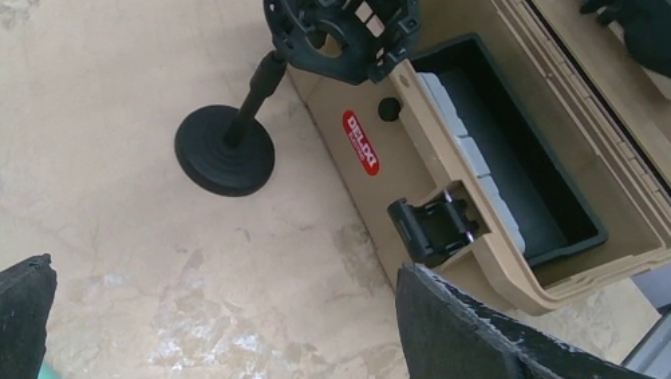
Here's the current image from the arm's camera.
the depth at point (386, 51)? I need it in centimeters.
Approximately 39.5 cm.
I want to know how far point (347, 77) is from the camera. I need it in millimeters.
Approximately 401 mm.
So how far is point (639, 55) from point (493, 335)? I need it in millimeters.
Approximately 391 mm.
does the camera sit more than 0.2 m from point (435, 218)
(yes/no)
Yes.
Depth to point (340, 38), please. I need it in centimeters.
Approximately 38.0 cm.
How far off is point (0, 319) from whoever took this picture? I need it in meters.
Approximately 0.106 m.
